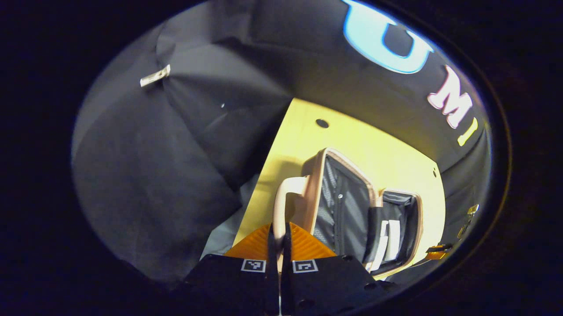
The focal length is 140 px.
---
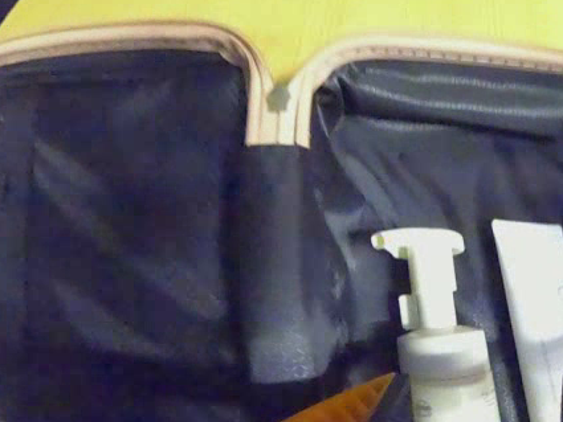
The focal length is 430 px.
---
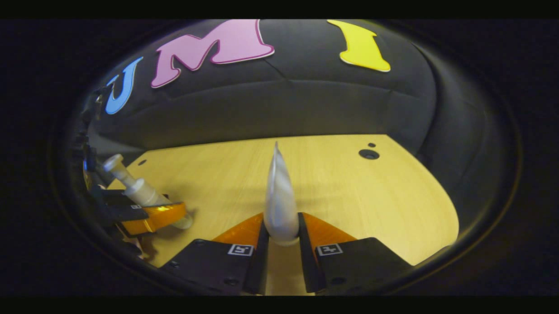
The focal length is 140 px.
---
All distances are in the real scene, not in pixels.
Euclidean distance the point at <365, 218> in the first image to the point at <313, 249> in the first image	26.2 centimeters
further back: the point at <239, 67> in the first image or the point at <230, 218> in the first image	The point at <230, 218> in the first image
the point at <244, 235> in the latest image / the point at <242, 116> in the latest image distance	36.4 centimeters
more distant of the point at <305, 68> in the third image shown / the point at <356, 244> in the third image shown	The point at <305, 68> in the third image shown
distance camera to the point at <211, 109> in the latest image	34.4 centimeters
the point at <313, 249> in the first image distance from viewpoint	8.5 centimeters
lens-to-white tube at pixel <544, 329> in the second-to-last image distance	19.0 centimeters
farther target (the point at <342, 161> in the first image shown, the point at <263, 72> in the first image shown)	The point at <263, 72> in the first image shown
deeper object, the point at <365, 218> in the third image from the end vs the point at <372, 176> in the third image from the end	The point at <372, 176> in the third image from the end
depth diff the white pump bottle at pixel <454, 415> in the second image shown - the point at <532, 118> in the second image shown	-5.9 centimeters
